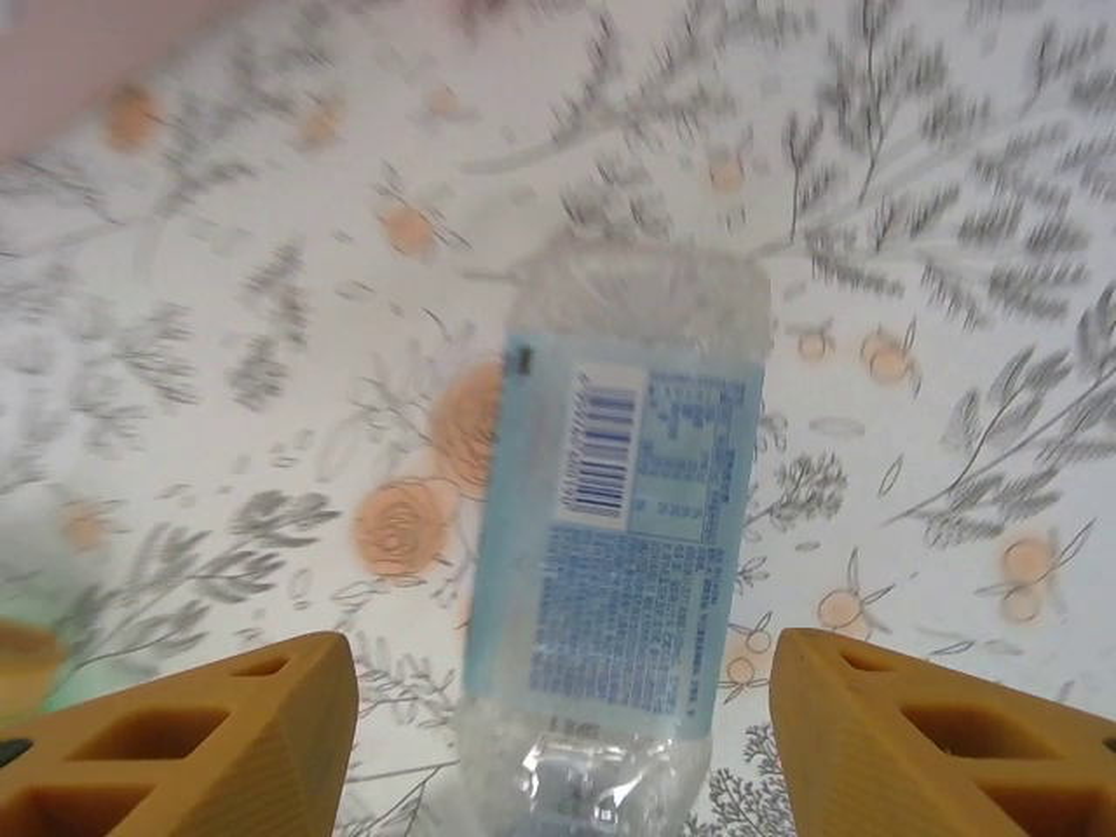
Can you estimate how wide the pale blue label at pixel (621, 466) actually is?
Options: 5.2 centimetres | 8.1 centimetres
5.2 centimetres
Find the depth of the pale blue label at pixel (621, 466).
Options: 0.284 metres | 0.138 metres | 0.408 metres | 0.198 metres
0.138 metres
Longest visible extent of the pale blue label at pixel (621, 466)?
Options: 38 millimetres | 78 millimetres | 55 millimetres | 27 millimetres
78 millimetres
